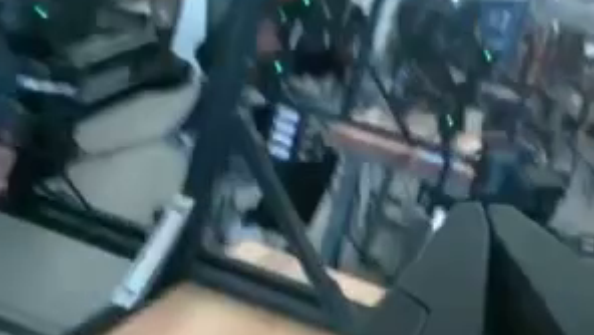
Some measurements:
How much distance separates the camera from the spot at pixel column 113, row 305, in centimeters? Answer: Maybe 73.4 cm.
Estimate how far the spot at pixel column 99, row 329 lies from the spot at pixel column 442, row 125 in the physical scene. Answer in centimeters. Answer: About 133.9 cm.
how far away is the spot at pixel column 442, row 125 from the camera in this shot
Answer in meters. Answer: Close to 1.847 m.
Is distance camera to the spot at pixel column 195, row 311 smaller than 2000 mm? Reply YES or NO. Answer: YES
